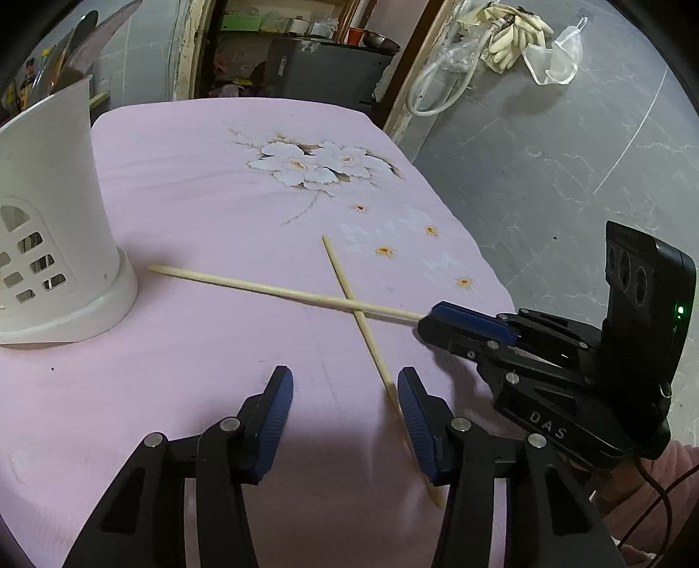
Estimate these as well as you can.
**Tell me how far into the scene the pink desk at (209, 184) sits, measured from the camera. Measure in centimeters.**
19.7 cm

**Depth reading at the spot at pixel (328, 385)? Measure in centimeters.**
13.6 cm

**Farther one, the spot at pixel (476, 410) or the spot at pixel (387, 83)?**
The spot at pixel (387, 83)

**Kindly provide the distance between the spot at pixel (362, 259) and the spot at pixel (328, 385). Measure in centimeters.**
9.7 cm

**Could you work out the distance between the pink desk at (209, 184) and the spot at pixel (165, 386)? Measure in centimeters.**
17.4 cm

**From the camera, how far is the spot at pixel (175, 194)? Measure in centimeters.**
17.9 cm

